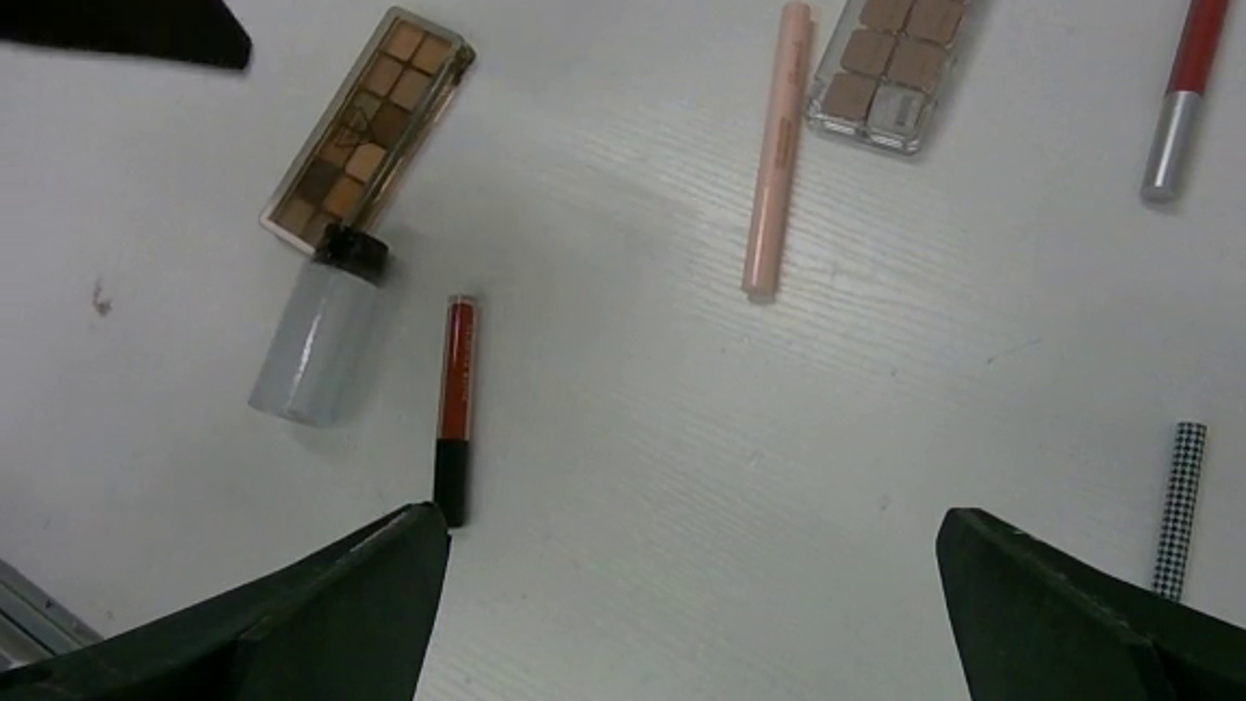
Say someone nudges the brown eyeshadow palette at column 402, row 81 straight toward the middle of the picture. Would it slide right or left?

right

Would the brown eyeshadow palette survive a crop that discards the right half of the image?

yes

